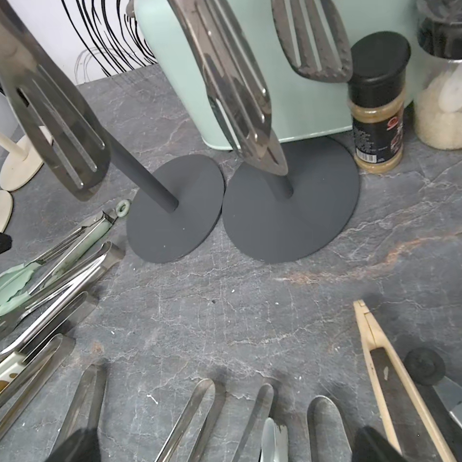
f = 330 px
Between saying the spice jar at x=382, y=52 is on the photo's right and saying it is on the photo's left, which is accurate, the second or the first? -> The first
For a narrow frame that holds only half the photo, left or right, which half should go in so the spice jar is included? -> Right
